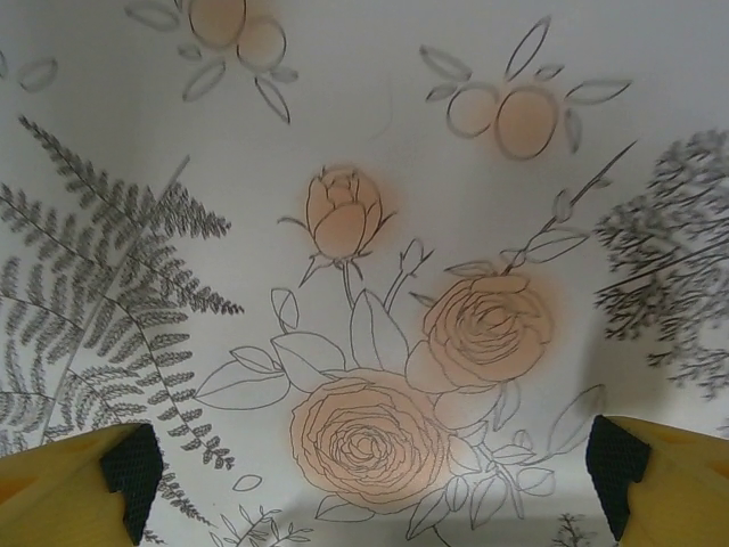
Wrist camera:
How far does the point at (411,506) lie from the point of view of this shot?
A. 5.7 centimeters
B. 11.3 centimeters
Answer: B. 11.3 centimeters
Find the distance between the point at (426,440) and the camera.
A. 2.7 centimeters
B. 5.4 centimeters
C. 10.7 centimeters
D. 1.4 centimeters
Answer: C. 10.7 centimeters
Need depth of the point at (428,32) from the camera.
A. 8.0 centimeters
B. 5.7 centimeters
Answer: A. 8.0 centimeters
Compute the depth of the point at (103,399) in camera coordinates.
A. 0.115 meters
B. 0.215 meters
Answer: A. 0.115 meters
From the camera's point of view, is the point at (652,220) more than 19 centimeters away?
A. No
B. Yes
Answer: A. No
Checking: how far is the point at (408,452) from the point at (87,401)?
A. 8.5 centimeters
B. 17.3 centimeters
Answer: A. 8.5 centimeters
